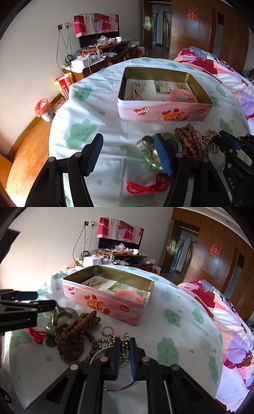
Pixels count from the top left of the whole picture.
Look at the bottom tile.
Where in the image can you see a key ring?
[108, 330]

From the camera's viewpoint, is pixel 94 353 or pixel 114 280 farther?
pixel 114 280

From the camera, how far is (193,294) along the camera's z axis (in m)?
0.459

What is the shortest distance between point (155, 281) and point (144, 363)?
0.363m

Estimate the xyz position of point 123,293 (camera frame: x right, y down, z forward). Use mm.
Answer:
(-2, -59, 250)

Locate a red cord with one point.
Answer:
(37, 335)

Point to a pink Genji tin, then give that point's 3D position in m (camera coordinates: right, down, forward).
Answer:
[101,301], at (-0.040, -0.026, 0.172)

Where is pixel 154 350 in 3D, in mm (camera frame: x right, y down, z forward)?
(49, 57, 145)

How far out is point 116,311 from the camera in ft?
0.569

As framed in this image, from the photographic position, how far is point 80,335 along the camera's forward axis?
0.400 feet

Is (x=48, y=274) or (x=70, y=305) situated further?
(x=48, y=274)

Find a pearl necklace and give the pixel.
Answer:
(94, 281)

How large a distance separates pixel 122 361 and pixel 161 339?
3.41 inches

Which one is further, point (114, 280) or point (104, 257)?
point (104, 257)

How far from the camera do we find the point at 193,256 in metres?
1.907

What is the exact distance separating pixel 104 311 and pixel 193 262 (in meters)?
3.148

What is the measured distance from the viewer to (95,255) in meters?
1.207

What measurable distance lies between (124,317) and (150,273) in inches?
13.98

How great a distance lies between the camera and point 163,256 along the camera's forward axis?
252.7 cm

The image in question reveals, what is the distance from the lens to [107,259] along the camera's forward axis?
1.164 metres

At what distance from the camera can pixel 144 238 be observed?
1.636 m

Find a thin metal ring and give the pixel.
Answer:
[119, 387]

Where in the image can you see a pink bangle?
(130, 294)
